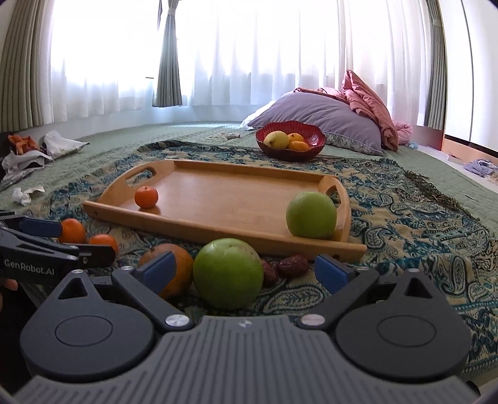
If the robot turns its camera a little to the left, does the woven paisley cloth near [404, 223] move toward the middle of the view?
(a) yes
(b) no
b

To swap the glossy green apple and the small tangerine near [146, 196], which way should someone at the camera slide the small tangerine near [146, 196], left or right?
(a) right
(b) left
a

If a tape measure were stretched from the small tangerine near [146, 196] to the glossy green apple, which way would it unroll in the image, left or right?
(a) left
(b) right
b

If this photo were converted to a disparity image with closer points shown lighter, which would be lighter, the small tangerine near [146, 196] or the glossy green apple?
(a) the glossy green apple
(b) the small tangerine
a

